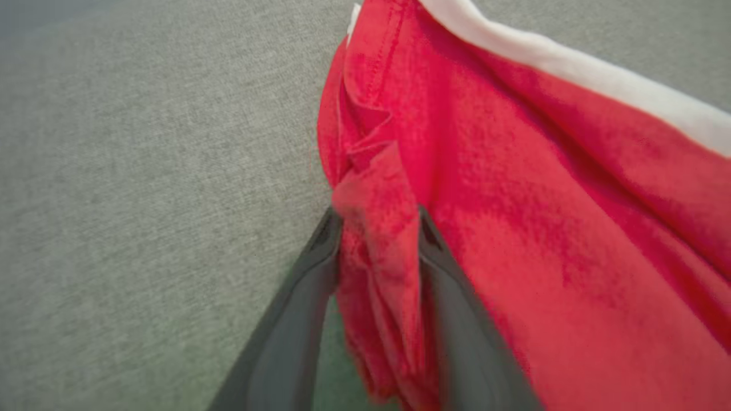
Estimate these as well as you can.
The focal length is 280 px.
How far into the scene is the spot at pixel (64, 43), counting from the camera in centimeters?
12.0 centimetres
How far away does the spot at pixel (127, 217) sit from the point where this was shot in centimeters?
9.0 centimetres
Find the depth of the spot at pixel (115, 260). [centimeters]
8.5 centimetres
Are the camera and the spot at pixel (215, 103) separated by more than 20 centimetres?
Nope
